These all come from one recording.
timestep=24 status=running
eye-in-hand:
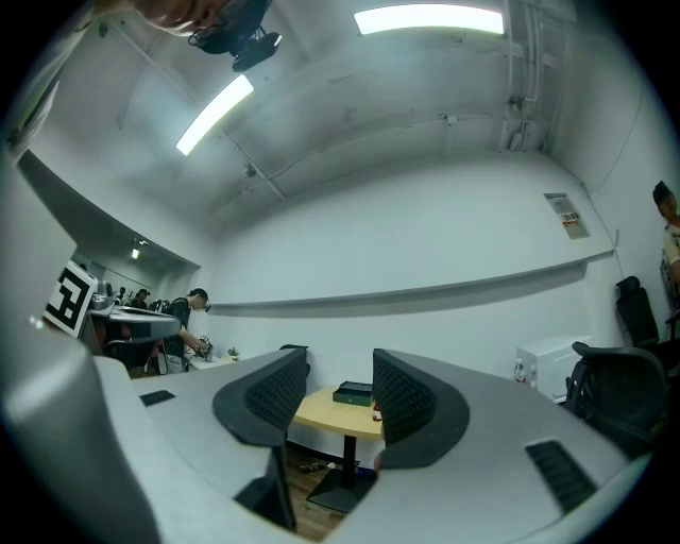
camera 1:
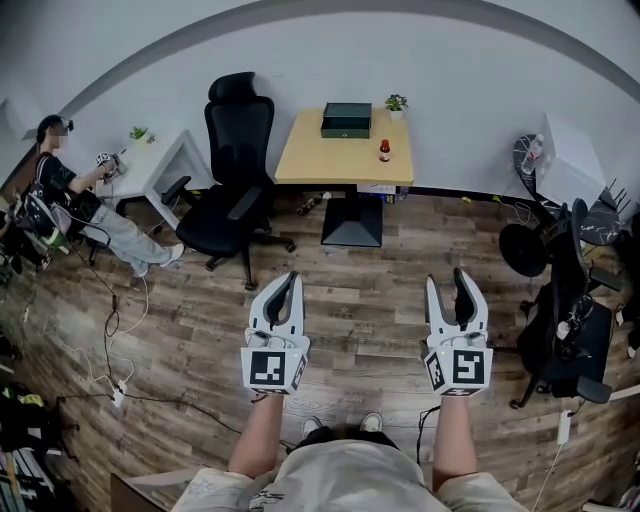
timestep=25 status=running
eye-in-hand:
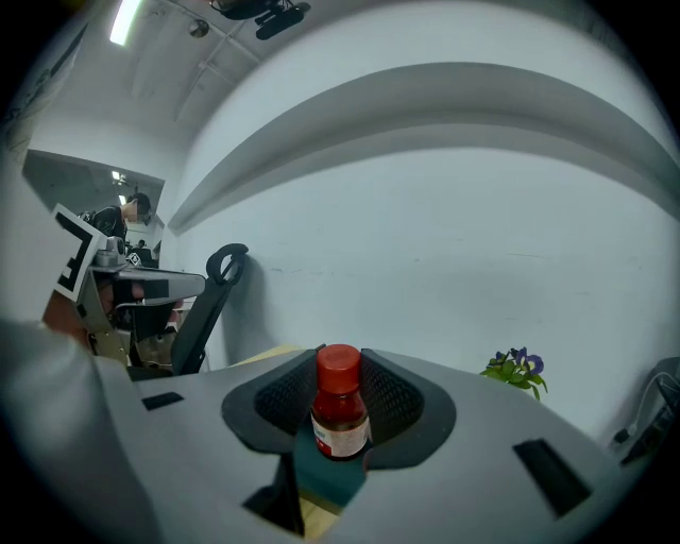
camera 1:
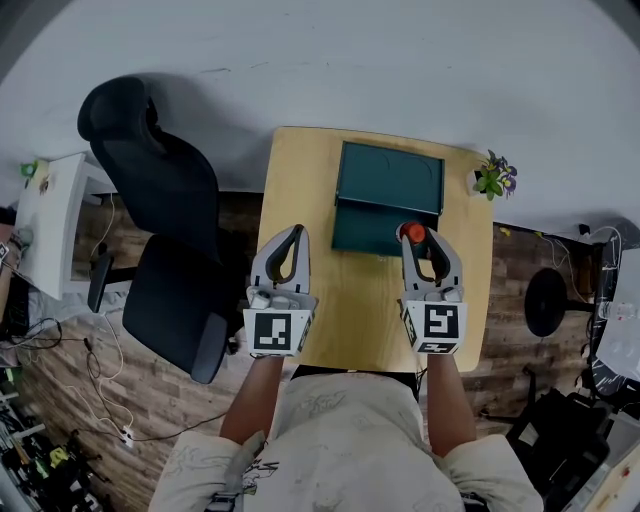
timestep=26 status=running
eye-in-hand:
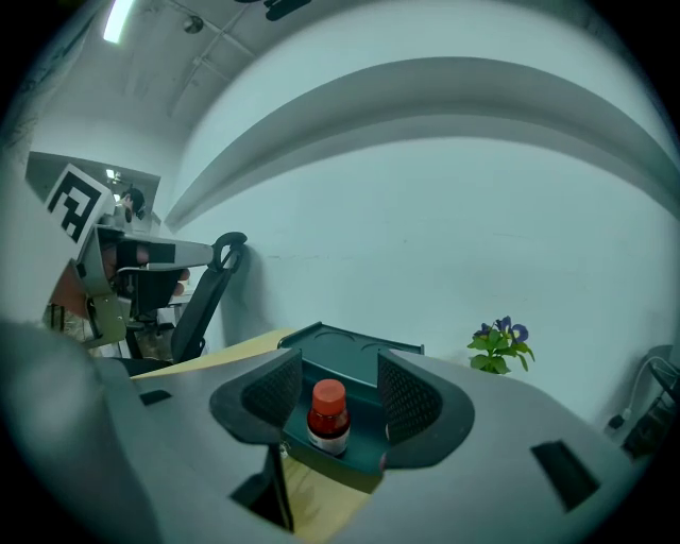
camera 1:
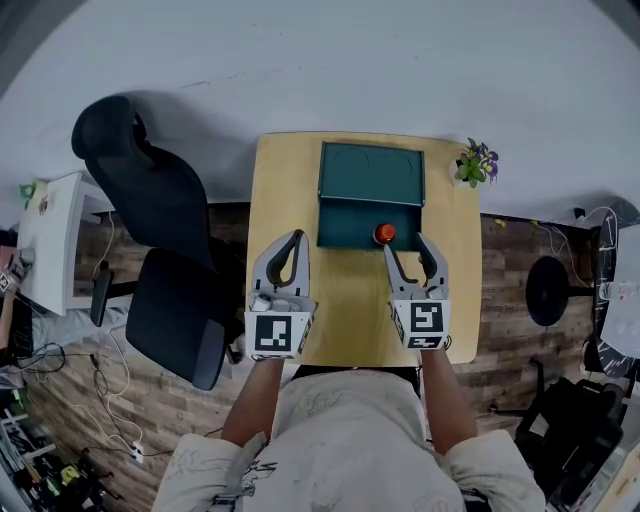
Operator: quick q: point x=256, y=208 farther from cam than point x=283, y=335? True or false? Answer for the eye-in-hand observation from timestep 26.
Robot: True
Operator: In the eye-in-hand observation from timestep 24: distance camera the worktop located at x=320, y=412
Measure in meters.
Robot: 0.69
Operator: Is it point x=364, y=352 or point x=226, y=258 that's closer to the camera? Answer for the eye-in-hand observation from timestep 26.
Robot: point x=364, y=352
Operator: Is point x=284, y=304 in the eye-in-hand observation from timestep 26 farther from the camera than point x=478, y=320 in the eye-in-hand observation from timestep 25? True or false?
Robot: True
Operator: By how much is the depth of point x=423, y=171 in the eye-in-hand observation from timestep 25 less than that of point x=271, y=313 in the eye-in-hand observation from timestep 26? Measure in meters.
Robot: 0.24
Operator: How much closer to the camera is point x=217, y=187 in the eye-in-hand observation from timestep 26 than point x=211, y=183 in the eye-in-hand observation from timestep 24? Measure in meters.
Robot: 1.28
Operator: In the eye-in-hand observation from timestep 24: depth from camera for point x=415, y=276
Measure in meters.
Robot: 1.15
